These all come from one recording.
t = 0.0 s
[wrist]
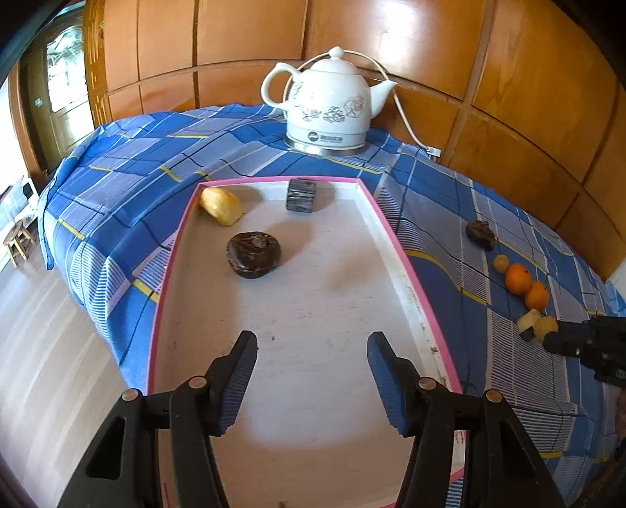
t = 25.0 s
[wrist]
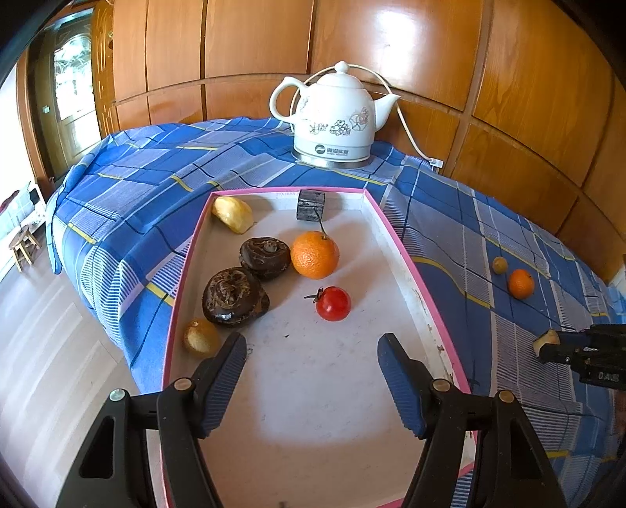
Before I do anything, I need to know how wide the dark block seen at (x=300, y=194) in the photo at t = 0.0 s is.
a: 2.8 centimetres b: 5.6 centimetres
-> a: 2.8 centimetres
